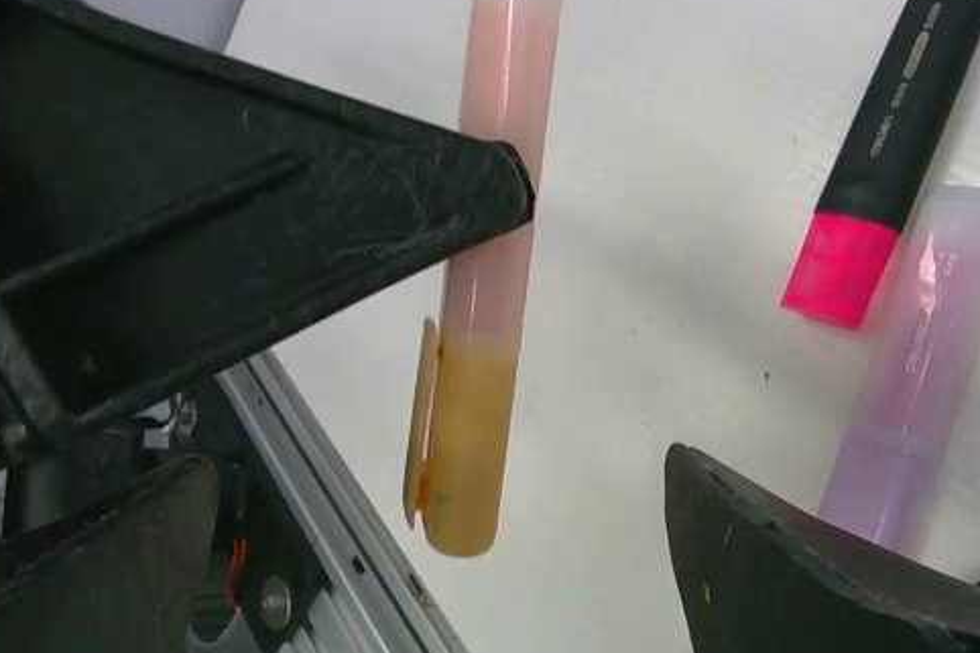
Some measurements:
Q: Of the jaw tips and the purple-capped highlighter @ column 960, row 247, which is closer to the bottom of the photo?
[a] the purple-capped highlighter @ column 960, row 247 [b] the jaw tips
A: b
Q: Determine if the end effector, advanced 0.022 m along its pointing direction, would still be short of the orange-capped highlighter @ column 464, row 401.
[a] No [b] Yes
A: a
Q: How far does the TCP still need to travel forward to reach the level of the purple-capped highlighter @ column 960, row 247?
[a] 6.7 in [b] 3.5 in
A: b
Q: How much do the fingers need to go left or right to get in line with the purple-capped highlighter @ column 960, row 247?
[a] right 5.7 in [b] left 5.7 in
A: a
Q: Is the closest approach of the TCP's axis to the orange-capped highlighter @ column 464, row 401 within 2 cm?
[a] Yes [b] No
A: a
